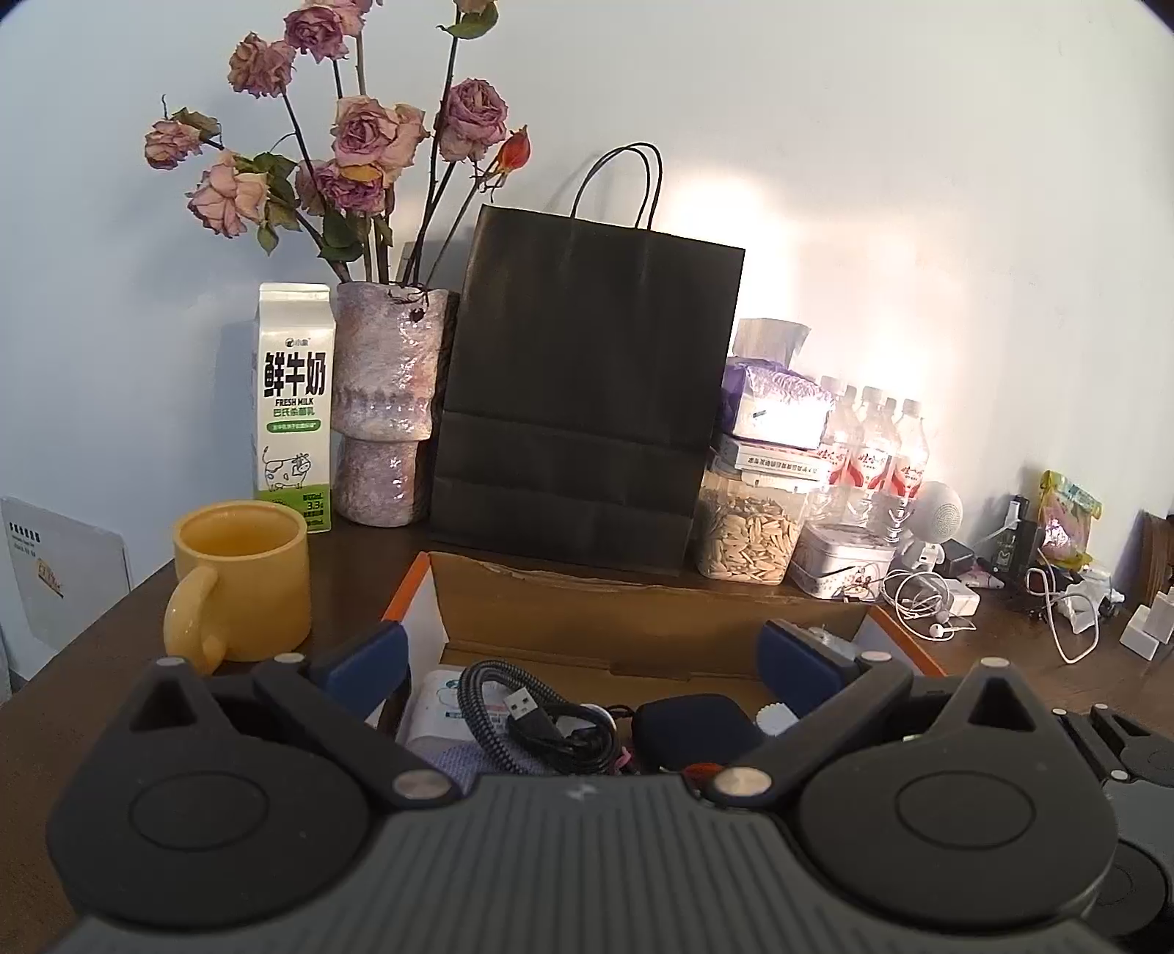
Set the gripper width for the black paper bag: how wide is it? I need it in inches. Tell me briefly. Answer: Close to 9.8 in.
Need depth of the black paper bag from the camera. I need it in inches. Tell me briefly. Answer: It's about 19.2 in away.
Give the depth of the milk carton relative to the camera. I need it in inches. Tell me briefly. Answer: Roughly 16.4 in from the viewpoint.
